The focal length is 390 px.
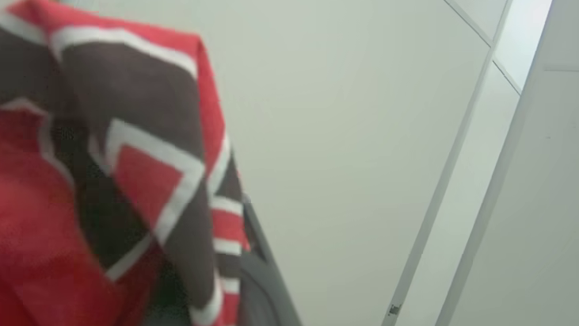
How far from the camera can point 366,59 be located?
33.30 inches

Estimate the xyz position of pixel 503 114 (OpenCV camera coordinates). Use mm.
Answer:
(553, -125, 1113)

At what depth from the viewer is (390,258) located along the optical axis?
1.019 m

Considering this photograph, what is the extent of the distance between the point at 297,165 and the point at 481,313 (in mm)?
565

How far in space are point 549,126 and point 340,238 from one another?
53.7 centimetres

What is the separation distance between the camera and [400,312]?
104.7 cm

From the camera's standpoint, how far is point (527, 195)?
956mm

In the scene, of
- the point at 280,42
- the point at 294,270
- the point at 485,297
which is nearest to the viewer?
the point at 280,42

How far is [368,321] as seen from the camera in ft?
3.307

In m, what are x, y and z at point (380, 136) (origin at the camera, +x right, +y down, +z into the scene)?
(0.200, -0.058, 0.920)

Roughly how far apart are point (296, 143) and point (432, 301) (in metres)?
0.647

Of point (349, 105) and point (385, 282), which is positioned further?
point (385, 282)

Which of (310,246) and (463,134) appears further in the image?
(463,134)

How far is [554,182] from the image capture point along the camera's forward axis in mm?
925

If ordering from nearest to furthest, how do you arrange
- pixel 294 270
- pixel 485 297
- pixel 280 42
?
pixel 280 42 → pixel 294 270 → pixel 485 297

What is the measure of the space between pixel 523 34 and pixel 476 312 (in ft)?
2.298

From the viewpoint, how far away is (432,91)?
1.007 metres

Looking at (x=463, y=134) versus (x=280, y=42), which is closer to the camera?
(x=280, y=42)

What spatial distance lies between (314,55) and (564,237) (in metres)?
0.645

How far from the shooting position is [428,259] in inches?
42.15

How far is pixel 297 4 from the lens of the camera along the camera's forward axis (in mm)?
710

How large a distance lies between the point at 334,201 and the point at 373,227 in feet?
0.498

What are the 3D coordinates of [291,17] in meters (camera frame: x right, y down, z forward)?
(0.000, -0.257, 0.708)
